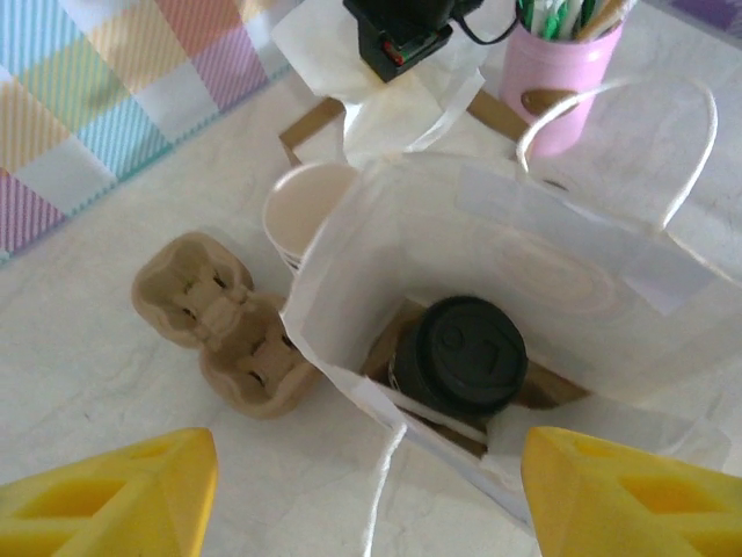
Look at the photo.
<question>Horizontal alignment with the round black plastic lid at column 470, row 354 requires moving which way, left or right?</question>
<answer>Right</answer>
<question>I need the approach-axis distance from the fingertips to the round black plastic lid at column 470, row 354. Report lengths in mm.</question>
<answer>193 millimeters</answer>
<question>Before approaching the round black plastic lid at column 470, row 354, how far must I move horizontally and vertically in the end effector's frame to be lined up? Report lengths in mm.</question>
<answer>73 millimeters to the right and 112 millimeters down</answer>
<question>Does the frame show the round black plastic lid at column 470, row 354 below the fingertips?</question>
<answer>No</answer>
